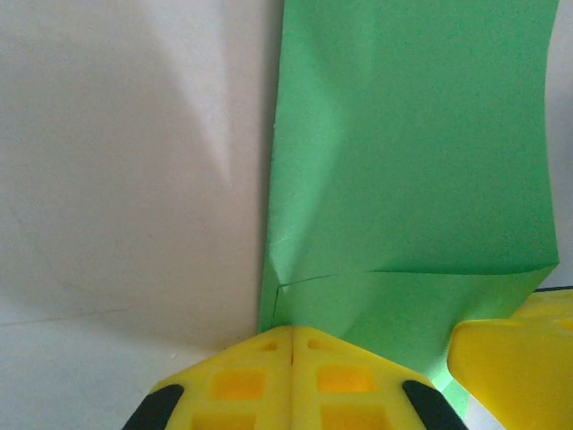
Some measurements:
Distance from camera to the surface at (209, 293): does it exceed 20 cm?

Nope.

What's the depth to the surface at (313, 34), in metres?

The depth is 0.074 m.

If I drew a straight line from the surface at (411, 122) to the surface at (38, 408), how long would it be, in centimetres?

Best guess: 10.7 cm.

